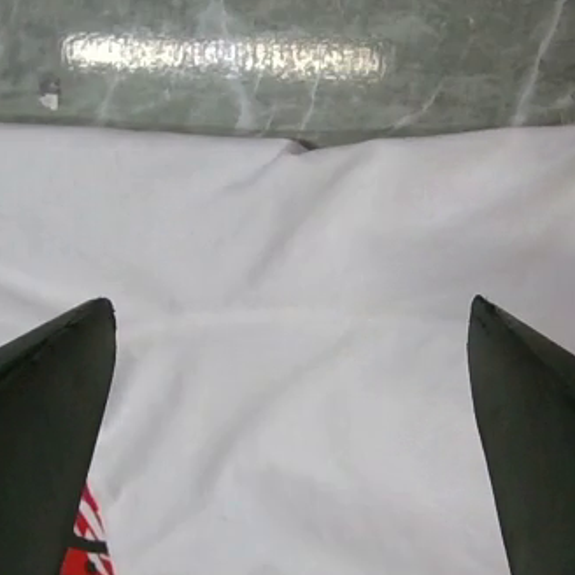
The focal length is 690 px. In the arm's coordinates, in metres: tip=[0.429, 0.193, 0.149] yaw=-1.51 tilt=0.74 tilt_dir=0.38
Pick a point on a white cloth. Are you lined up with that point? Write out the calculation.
White cloth: pixel (288, 467)
Going straight down, the gripper lands at: (395, 222)
Error right in the picture ≈ -0.047 m
Error up in the picture ≈ -0.113 m
Picture right, in the arm's axes = (cos(yaw), sin(yaw)) = (cos(-1.51), sin(-1.51)) = (0.061, -0.998)
Picture up, in the arm's axes = (-sin(yaw), cos(yaw)) = (0.998, 0.061)
Move = error right · picture right + error up · picture up = -0.047 · (0.061, -0.998) + (-0.113) · (0.998, 0.061) = (-0.116, 0.040) m
New position = tip + move = (0.429, 0.193) + (-0.116, 0.040) = (0.313, 0.233) m
Length of the move = √((-0.116)² + 0.040²) = 0.123 m
Lined up (within 0.02 m)? 0.123 ≥ 0.02, so no
